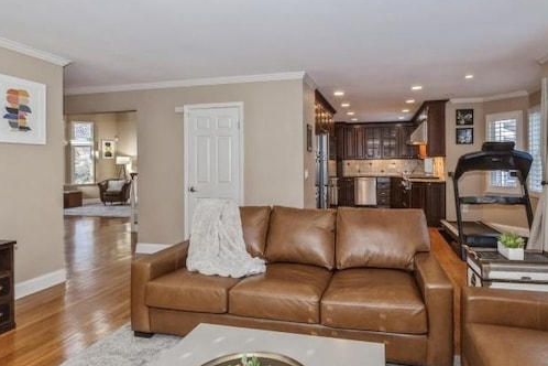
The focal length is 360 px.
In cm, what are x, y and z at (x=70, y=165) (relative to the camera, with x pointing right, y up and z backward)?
(-643, 55, -1181)

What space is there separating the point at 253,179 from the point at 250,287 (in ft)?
8.46

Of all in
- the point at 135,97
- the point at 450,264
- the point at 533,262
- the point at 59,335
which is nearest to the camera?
the point at 533,262

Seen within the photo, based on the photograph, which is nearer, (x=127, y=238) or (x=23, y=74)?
(x=23, y=74)

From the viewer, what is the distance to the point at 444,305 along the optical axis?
6.74ft

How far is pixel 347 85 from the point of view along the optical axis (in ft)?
17.7

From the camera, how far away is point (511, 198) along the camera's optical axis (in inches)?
152

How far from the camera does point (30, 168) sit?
12.7ft

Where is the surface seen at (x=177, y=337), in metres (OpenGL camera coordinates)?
(-0.70, -1.14, -2.71)

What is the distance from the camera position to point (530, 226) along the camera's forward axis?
3.69 meters

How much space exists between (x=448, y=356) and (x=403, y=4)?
2458mm

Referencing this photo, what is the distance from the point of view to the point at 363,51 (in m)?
3.76

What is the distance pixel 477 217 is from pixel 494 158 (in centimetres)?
323

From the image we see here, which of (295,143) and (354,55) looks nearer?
(354,55)

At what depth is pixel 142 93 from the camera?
544 cm

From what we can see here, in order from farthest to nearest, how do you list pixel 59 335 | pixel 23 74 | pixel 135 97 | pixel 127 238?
pixel 127 238 > pixel 135 97 > pixel 23 74 > pixel 59 335

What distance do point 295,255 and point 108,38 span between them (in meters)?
2.67

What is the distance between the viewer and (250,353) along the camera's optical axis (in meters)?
1.65

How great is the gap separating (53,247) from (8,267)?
1177 mm

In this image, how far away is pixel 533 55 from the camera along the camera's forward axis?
383 centimetres

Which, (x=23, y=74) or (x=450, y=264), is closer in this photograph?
(x=23, y=74)

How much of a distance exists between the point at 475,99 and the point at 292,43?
4.67m

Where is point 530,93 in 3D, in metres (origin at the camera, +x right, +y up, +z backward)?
(4.29, 1.50, -5.62)
